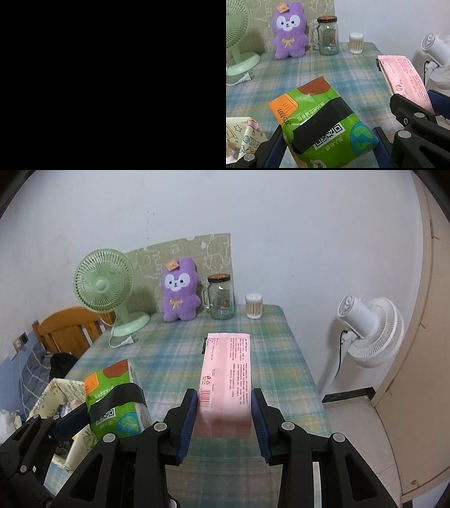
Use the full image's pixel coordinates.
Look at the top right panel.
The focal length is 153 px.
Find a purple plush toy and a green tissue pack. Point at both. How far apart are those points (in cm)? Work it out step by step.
Purple plush toy: at (289, 31), depth ≈ 51.2 cm
Green tissue pack: at (322, 128), depth ≈ 10.0 cm
Difference in the image plane ≈ 26.9 cm
Depth difference = 51.2 - 10.0 = 41.2 cm
Straight-line distance = √(difference in the image plane² + depth difference²) = √(26.9² + 41.2²) = 49.2 cm
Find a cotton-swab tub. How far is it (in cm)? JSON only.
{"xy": [356, 43], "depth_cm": 54.2}
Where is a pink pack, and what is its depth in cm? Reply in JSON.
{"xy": [403, 75], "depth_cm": 14.5}
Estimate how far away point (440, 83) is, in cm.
56.0
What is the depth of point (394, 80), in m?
0.141
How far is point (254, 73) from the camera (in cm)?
49.7
